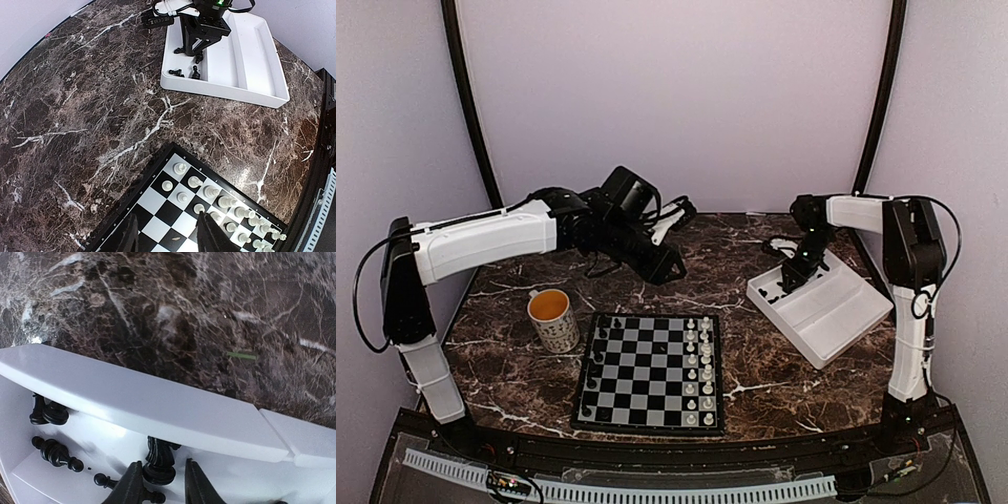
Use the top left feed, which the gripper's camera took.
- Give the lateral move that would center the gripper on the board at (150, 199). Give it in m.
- 0.023 m to the left
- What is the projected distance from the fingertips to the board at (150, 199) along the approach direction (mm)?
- 123 mm
